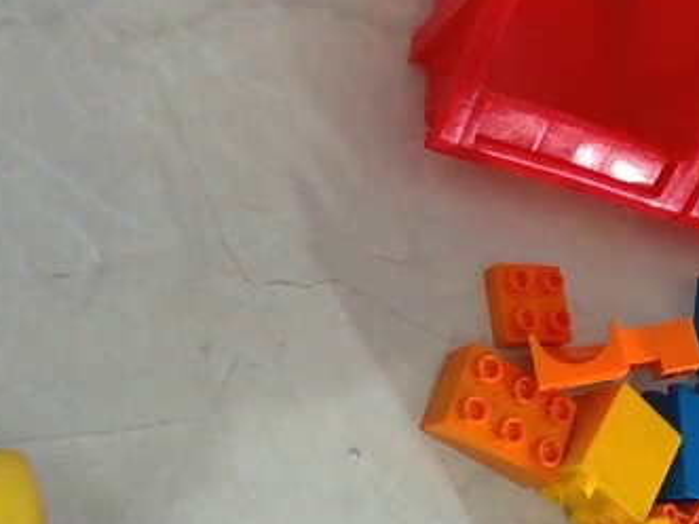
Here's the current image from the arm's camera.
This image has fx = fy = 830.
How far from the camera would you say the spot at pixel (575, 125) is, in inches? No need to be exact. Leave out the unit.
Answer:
12
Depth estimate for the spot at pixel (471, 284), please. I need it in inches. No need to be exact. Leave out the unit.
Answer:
13
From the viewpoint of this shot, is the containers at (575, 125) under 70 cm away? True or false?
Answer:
true
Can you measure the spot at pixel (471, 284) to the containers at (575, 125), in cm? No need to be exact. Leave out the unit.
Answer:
7
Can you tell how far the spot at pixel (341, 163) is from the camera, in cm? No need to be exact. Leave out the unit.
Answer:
32
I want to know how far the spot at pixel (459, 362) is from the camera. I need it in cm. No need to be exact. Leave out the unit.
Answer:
30
